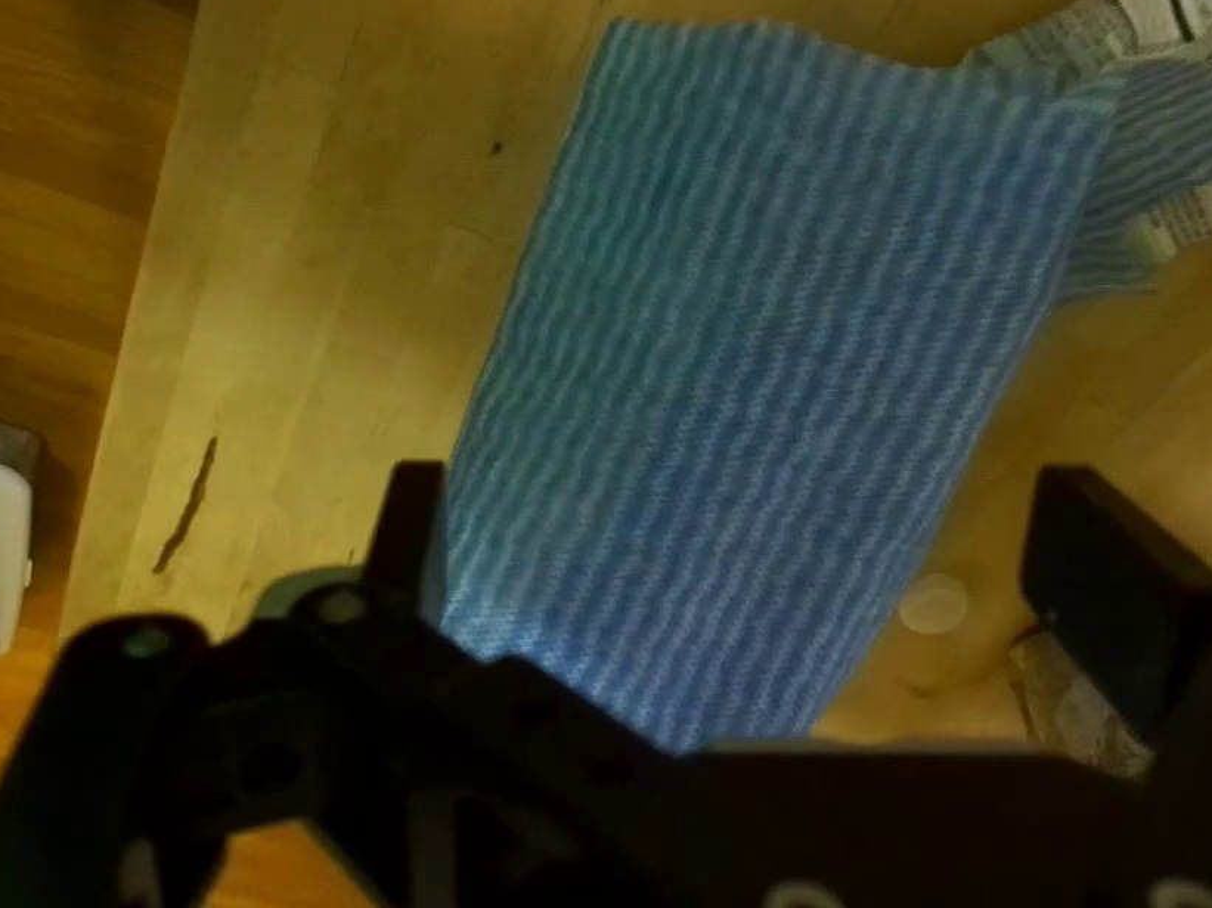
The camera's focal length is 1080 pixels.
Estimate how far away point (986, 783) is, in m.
0.092
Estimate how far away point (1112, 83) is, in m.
0.223
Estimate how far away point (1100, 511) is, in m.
0.140
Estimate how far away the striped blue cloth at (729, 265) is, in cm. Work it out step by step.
Real span ≈ 11.8 cm
Edges: (567, 137), (966, 454)
Span in the image = √((966 − 567)² + (454 − 137)²) = 510 px
Distance = focal length × real span ÷ span in the image = 1080 × 11.8 ÷ 510 = 25.0 cm
